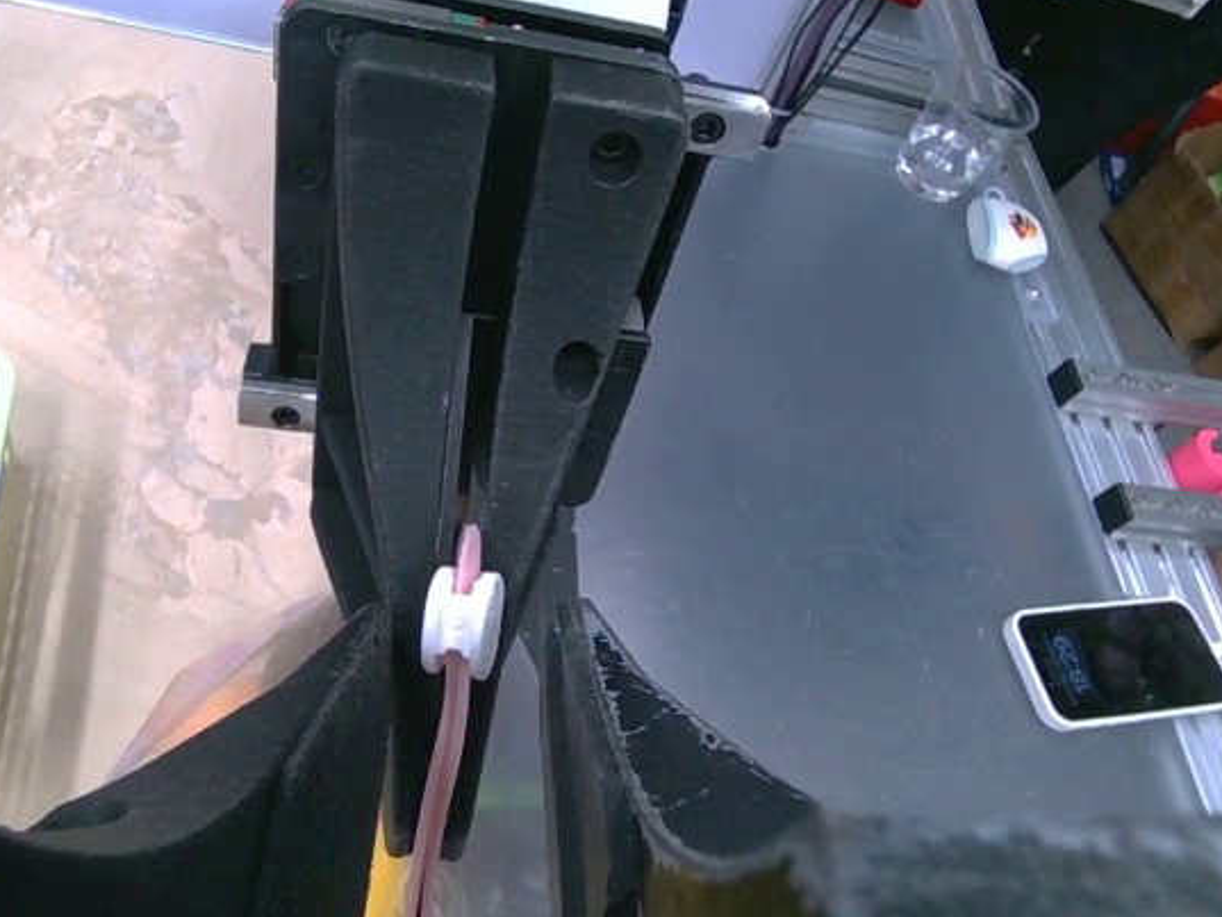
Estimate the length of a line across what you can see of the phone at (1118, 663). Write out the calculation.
True span ≈ 8.0 cm
Edge pixels: (1111, 601), (1126, 721)
Apparent span = √((1126 - 1111)² + (721 - 601)²) = 121 px
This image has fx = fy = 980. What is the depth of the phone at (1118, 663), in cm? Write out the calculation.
Depth = focal length × true span / apparent span = 980 × 8.0 / 121 = 64.8 cm
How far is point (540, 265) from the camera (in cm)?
14.6
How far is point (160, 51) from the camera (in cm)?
72.1
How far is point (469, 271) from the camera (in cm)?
15.3
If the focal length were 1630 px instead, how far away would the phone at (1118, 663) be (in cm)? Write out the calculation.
Depth = focal length × true span / apparent span = 1630 × 8.0 / 121 = 107.8 cm
